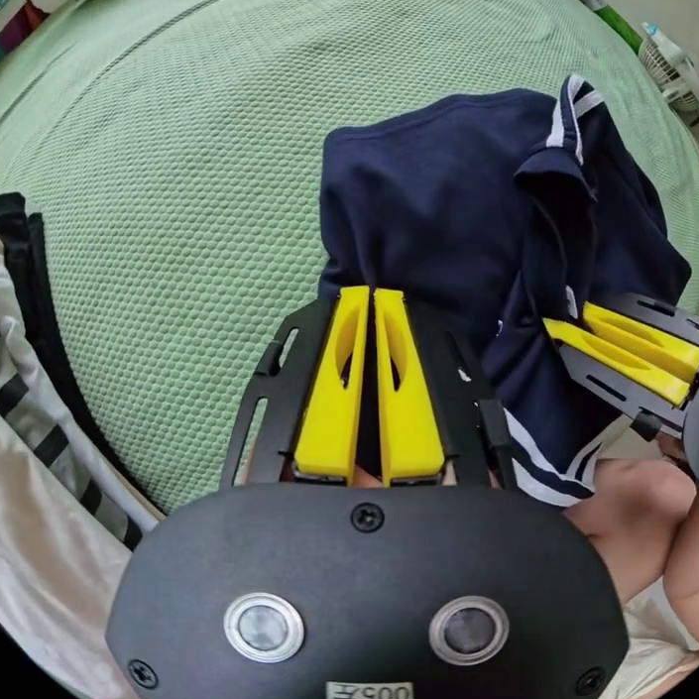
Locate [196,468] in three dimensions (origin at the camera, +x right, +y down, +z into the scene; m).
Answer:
(-0.126, 0.102, 0.206)

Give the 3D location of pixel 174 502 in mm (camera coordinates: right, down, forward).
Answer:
(-157, 141, 207)

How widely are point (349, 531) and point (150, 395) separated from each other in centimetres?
21.3

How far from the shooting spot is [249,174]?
0.608 feet

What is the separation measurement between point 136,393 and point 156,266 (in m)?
0.10

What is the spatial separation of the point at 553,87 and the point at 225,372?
0.49m

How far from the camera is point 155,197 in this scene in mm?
178

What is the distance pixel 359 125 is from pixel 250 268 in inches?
5.98

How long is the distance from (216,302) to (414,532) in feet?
0.64

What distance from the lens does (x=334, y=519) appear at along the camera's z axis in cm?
5.2

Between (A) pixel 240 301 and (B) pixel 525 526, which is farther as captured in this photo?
(A) pixel 240 301

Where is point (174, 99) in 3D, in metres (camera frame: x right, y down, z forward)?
(-0.181, -0.230, 0.168)

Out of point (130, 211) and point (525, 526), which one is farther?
point (130, 211)

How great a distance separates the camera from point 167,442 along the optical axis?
200 mm

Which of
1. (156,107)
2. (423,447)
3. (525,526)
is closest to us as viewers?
(525,526)

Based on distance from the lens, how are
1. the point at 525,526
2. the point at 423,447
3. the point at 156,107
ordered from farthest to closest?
the point at 156,107 > the point at 423,447 > the point at 525,526

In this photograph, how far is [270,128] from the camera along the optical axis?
0.598 ft

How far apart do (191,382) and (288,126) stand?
221 millimetres

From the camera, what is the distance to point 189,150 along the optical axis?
0.18 m

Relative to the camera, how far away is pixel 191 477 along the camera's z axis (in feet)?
0.68

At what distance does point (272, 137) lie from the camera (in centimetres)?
18.3

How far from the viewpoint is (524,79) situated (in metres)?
0.19
